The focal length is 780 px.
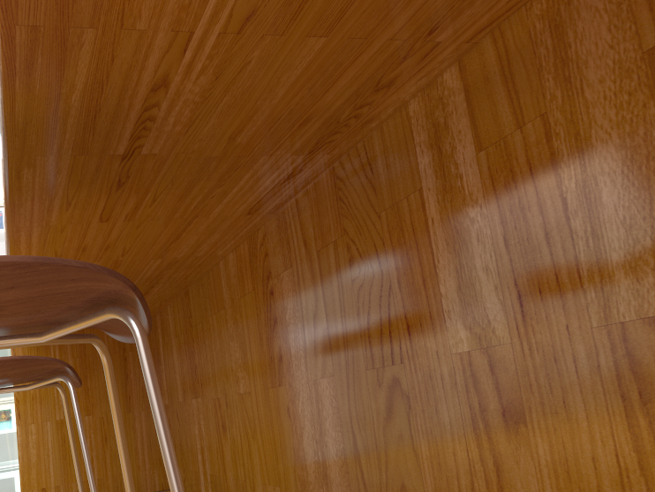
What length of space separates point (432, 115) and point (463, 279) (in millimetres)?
190

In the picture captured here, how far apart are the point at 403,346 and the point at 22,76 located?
0.54m

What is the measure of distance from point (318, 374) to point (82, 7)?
0.78 m

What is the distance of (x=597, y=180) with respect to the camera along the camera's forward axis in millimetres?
651

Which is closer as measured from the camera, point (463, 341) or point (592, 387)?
point (592, 387)

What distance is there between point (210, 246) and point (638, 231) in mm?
1087

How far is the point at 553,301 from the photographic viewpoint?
2.34 ft

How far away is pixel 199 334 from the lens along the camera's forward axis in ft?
6.62

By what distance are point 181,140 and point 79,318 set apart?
0.25 m

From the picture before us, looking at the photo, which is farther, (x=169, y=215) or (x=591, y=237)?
(x=169, y=215)

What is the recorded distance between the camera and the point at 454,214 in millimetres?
856

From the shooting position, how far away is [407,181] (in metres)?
0.95

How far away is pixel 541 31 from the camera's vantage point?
703 mm

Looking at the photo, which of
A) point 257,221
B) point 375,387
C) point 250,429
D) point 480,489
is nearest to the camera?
point 480,489

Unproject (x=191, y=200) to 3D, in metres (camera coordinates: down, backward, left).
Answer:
(-0.07, -1.23, 0.21)

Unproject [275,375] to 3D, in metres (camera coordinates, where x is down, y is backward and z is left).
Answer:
(0.24, -1.46, 0.10)

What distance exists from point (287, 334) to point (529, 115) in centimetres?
76

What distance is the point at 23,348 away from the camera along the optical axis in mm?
2429

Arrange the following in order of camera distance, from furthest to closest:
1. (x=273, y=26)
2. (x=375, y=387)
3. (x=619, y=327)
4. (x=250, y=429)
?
(x=250, y=429)
(x=375, y=387)
(x=273, y=26)
(x=619, y=327)

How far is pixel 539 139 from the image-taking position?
715 mm

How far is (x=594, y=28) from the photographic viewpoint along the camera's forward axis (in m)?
0.64

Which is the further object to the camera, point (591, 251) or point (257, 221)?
point (257, 221)

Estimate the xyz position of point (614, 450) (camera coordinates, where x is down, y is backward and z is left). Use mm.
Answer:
(169, -652, -238)
